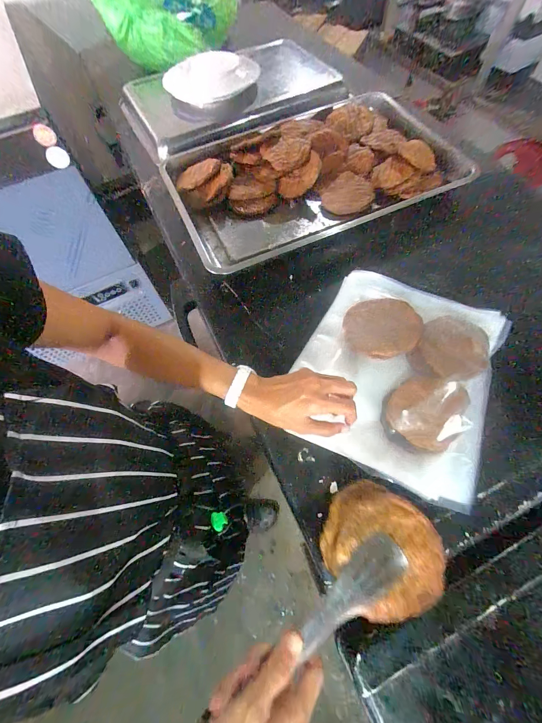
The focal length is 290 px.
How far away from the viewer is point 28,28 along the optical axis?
3.371ft

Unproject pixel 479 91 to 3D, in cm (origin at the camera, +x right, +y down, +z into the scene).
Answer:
(102.3, -132.2, 141.7)

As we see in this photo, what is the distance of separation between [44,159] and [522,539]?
1.247m

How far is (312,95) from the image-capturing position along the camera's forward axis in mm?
753

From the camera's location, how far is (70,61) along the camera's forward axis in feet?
3.606

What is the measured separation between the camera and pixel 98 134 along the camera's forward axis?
2.988 ft

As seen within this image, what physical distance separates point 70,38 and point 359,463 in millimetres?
1745

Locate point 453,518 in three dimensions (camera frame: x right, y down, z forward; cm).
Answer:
(23.2, 19.9, 36.8)

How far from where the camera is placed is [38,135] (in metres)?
0.707

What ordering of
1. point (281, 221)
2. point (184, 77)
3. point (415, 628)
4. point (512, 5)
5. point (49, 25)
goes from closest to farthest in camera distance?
point (415, 628), point (281, 221), point (184, 77), point (49, 25), point (512, 5)

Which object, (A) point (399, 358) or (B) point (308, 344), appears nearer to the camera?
(A) point (399, 358)

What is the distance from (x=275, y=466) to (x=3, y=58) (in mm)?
1338

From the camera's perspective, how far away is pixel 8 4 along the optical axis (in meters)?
1.010

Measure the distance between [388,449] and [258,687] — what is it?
27.4 cm

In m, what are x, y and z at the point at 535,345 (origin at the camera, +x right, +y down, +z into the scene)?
(0.404, -0.025, 0.443)

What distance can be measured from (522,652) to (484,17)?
7.188 feet

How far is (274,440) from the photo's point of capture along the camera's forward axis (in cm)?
43.2

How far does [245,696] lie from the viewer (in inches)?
9.03

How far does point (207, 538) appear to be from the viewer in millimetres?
375

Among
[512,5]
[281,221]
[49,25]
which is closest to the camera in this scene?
[281,221]

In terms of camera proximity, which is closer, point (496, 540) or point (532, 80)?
point (496, 540)

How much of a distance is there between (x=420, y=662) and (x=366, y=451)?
229 mm

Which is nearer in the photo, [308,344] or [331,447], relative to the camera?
[331,447]
